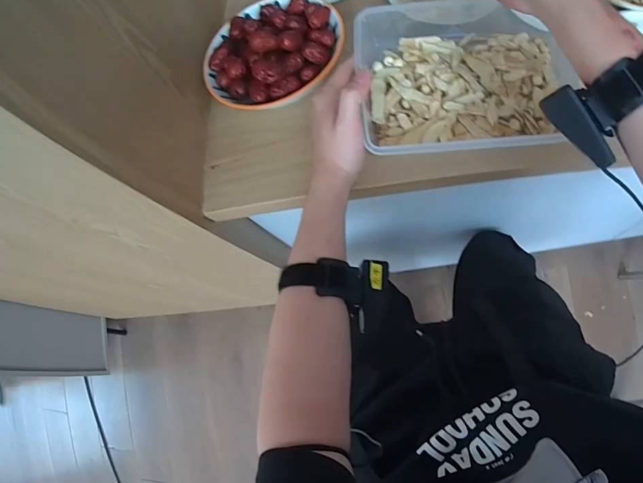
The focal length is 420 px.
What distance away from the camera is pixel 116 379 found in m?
1.409

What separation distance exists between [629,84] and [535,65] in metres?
0.198

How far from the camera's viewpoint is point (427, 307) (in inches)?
46.56

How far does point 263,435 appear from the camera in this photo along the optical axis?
1.041ft

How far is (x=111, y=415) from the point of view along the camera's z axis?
1.406 metres

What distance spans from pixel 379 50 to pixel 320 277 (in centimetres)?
25.4

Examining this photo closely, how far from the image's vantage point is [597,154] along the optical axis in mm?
258

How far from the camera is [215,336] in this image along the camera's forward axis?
1350 mm

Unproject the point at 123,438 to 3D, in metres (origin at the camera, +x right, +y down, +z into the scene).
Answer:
(-0.813, 0.733, 1.379)

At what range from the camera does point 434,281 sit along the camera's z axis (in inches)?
48.70

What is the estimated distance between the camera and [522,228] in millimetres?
780

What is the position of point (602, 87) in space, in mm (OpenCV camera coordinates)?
(188, -109, 229)

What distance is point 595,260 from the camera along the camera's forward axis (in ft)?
3.605

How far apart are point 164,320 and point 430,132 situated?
4.022 ft

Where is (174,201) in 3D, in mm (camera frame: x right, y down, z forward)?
(-160, -41, 433)
